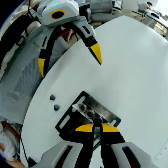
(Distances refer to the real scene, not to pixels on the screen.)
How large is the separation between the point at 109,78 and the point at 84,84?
0.252 feet

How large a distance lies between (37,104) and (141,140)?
392 millimetres

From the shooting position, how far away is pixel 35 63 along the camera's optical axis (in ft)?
0.845

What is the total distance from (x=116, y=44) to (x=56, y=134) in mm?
396

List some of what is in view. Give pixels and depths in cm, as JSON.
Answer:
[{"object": "dark stopper", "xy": [97, 122], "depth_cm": 11.8}]

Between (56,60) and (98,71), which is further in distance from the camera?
(56,60)

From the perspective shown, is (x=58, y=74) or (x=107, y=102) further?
(x=58, y=74)

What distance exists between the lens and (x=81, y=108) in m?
0.158

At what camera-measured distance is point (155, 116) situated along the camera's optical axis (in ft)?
0.459

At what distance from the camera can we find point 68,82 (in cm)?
23.6

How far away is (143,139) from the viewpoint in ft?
0.417

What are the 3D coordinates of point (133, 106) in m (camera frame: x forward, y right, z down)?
(0.173, 0.142, 0.064)

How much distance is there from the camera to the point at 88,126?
89 millimetres

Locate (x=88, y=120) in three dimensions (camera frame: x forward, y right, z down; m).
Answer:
(0.149, 0.008, 0.081)

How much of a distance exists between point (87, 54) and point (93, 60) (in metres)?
0.037

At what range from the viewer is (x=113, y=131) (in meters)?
0.072

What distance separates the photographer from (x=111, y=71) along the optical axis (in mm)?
218

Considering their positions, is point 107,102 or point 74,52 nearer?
point 107,102
